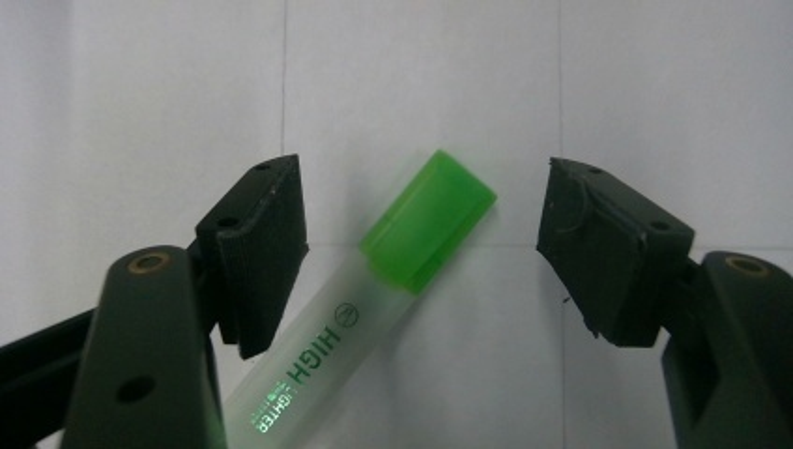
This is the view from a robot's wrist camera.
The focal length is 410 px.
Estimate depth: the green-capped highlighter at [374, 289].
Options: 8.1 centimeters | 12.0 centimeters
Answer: 12.0 centimeters
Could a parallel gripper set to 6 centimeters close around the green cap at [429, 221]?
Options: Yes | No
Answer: Yes
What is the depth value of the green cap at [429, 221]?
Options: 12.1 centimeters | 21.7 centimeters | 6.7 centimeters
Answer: 12.1 centimeters
